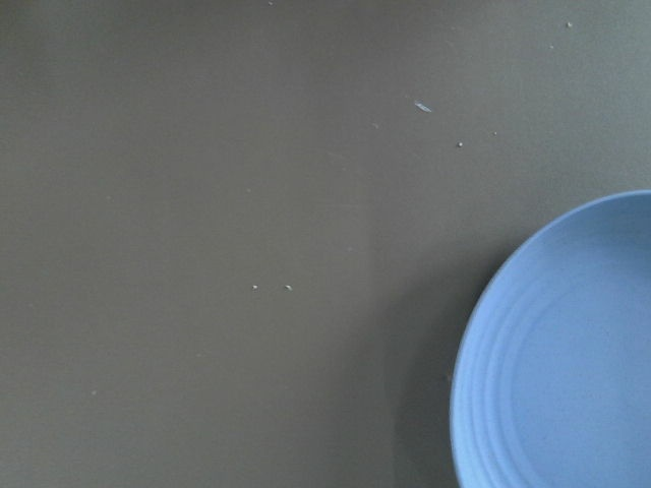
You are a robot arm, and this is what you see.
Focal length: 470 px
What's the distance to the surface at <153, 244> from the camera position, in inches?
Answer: That's 9.7 in.
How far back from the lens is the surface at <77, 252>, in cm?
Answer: The camera is 24.1 cm from the surface at <77, 252>.
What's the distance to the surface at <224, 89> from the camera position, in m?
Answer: Around 0.252 m.
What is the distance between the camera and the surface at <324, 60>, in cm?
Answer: Around 25.9 cm.
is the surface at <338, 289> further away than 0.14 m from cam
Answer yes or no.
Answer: yes
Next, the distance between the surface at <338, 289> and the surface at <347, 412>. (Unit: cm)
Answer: The distance is about 6.6 cm.
